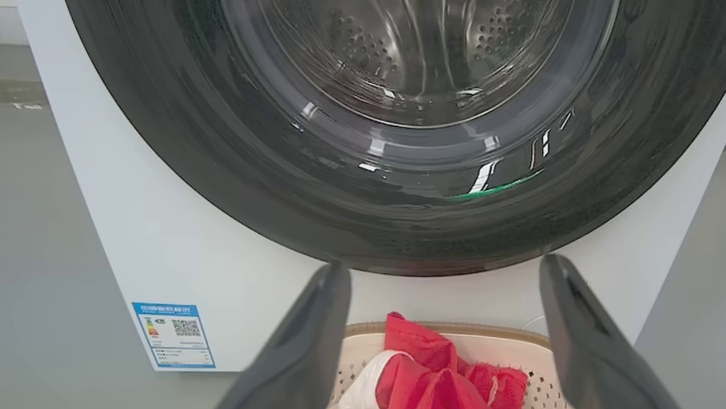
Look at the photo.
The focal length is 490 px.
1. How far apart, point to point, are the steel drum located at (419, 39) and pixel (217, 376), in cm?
45.8 centimetres
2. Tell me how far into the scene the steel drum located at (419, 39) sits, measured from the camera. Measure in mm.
380 millimetres
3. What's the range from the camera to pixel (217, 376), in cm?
61.4 centimetres
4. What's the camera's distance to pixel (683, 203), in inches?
16.4 inches
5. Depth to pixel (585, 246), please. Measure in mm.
454 millimetres
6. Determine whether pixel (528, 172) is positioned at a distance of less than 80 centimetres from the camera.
Yes
